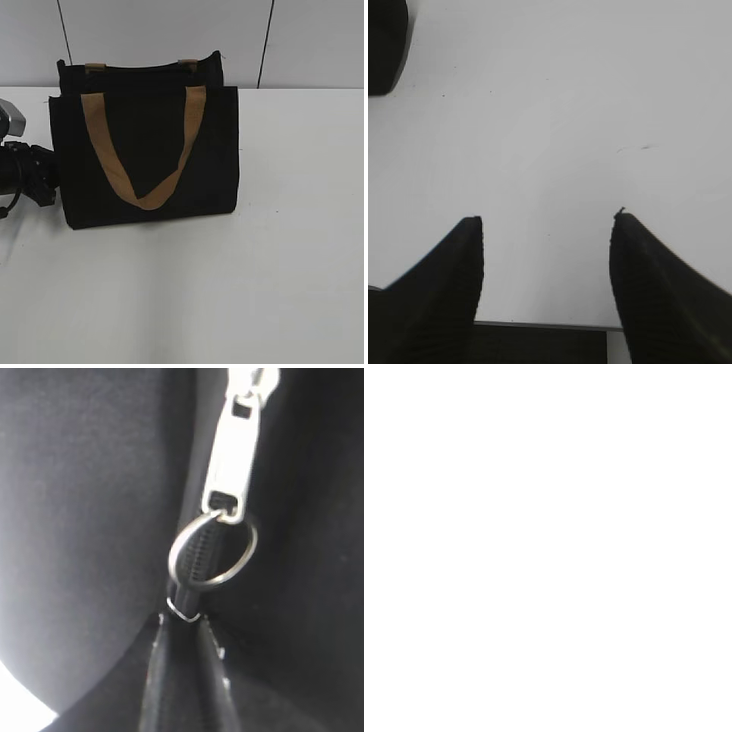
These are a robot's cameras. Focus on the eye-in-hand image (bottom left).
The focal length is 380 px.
> how much left or right till im lined up with the zipper at (194, 575)
Use cm.
right by 0.3 centimeters
> How far is the zipper at (194, 575) displaced vertically from the end effector's aim, in the end effector frame? Use cm.
up by 2.7 centimeters
> Tell me how far into the scene the zipper at (194, 575) sits, measured from the camera. Use cm.
about 10.8 centimeters
